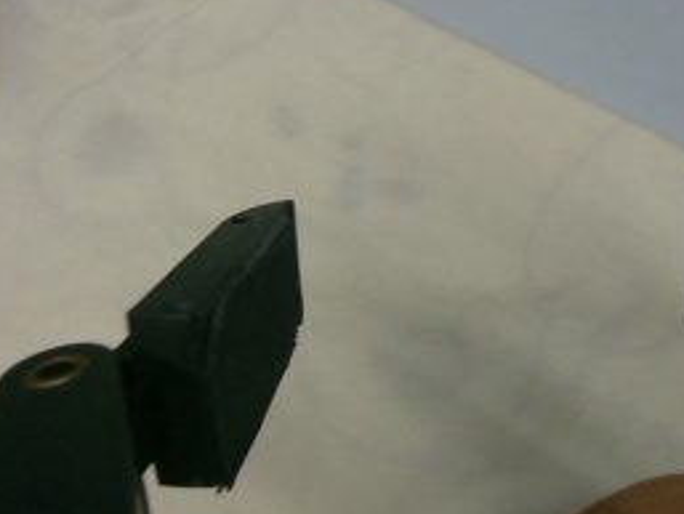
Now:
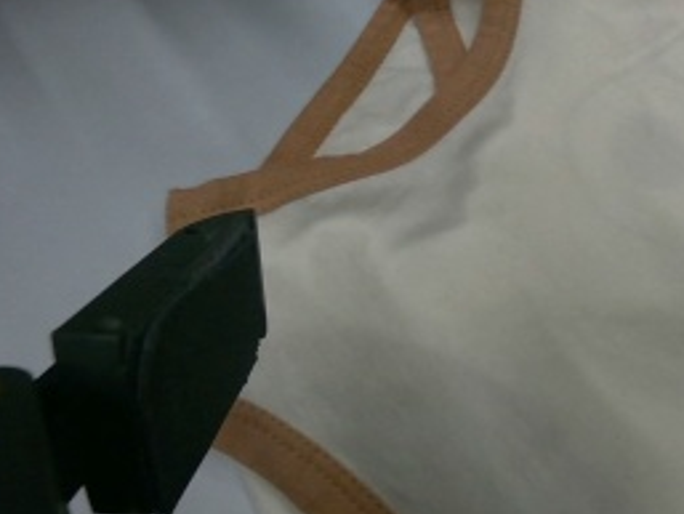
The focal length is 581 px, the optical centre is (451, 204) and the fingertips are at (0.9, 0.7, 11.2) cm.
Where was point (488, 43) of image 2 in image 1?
out of view
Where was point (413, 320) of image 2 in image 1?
out of view
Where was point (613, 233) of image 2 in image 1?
[66, 229]
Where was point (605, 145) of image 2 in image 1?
[70, 150]
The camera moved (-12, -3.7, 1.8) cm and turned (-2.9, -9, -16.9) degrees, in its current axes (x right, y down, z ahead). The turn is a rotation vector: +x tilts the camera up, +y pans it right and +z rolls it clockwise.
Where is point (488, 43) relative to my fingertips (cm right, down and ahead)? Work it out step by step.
Match in image 1: out of view, so can't triangulate
Depth ≈ 17.5 cm
Right of the camera = (x − centre x) × depth ÷ focal length = (488 − 451) × 17.5 ÷ 581 = 1.1 cm
Down from the camera = (y − centre y) × depth ÷ focal length = (43 − 204) × 17.5 ÷ 581 = -4.8 cm
From the fingertips = (right, down, depth) − fingertips = (1.1, -4.8, 17.5) − (0.9, 0.7, 11.2) = (0.2, -5.5, 6.3) cm
Is that point where the fingertips would close? no
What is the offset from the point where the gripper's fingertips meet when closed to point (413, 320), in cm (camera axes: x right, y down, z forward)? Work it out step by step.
Match in image 1: out of view, so can't triangulate
Depth ≈ 14.3 cm
Right of the camera = (x − centre x) × depth ÷ focal length = (413 − 451) × 14.3 ÷ 581 = -0.9 cm
Down from the camera = (y − centre y) × depth ÷ focal length = (320 − 204) × 14.3 ÷ 581 = 2.9 cm
From the fingertips = (right, down, depth) − fingertips = (-0.9, 2.9, 14.3) − (0.9, 0.7, 11.2) = (-1.8, 2.2, 3.1) cm
Is that point where the fingertips would close? no
